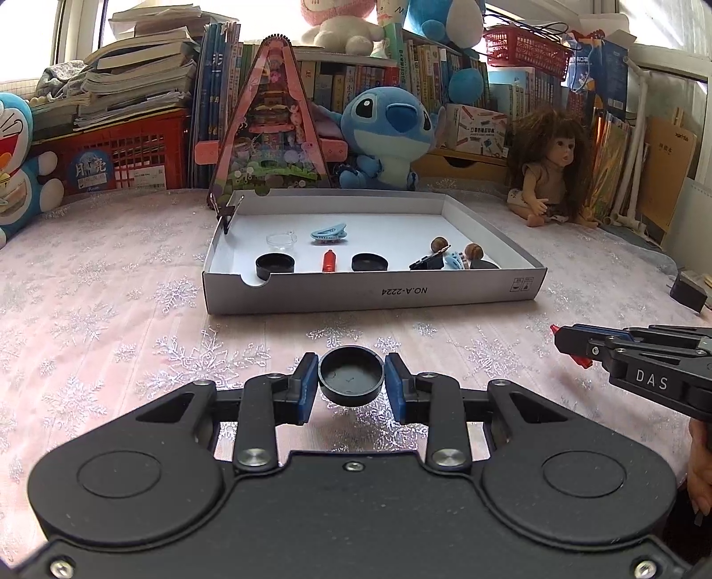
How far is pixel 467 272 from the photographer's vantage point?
260 mm

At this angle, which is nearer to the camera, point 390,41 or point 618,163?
point 390,41

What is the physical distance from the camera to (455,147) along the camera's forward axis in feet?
1.953

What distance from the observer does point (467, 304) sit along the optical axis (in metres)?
0.280

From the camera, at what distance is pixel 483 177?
0.621 meters

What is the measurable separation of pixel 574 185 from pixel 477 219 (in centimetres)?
32.8

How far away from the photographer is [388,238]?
386mm

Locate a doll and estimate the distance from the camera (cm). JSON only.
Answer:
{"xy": [552, 174], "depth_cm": 53.9}

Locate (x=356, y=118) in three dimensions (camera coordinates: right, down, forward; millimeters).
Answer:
(3, -237, 447)

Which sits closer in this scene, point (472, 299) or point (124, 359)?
point (124, 359)

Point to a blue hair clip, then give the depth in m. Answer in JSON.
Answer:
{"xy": [328, 233], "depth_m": 0.350}

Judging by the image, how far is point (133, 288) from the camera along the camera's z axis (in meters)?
0.245

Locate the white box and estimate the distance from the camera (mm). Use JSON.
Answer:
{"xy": [374, 294], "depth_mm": 249}

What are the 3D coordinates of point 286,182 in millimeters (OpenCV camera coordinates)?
(-97, -141, 460)

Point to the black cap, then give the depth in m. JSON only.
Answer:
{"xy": [351, 377], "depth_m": 0.161}

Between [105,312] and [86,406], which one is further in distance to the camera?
[105,312]

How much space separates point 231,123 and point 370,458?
440 millimetres

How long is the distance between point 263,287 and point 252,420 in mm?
159

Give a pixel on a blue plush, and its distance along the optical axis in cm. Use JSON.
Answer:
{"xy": [386, 134], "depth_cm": 44.4}

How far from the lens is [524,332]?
0.253 m

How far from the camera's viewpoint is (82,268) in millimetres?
260

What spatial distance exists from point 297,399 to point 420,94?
657 mm
